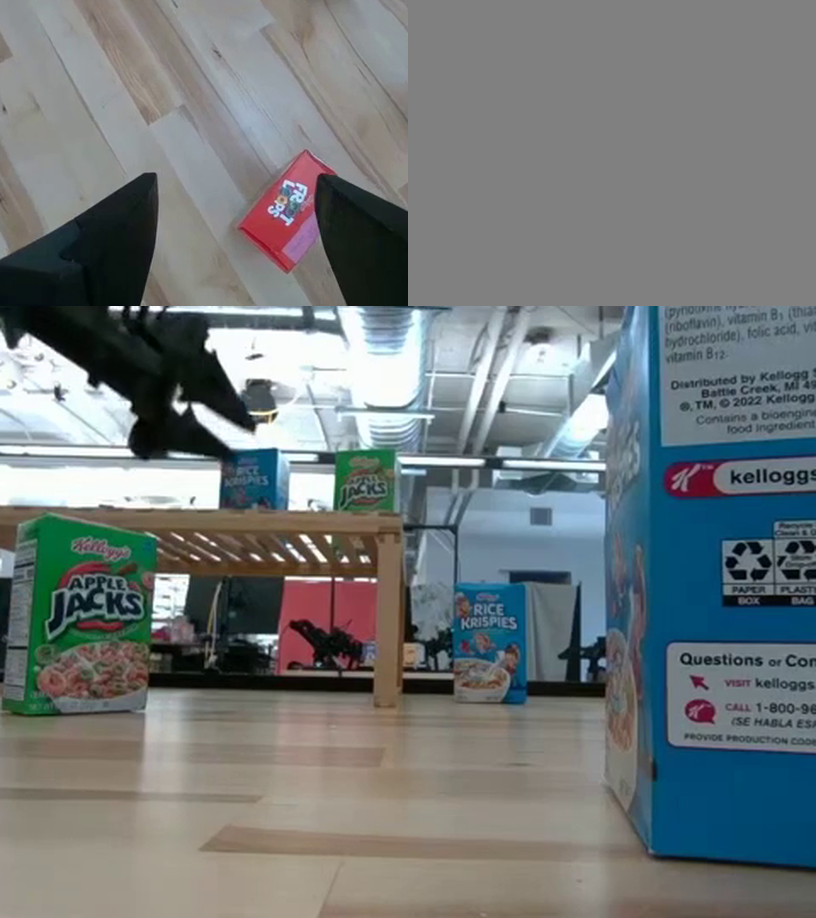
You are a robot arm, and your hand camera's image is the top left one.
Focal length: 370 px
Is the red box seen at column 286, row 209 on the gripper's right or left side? right
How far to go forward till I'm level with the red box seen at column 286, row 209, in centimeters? 11.4
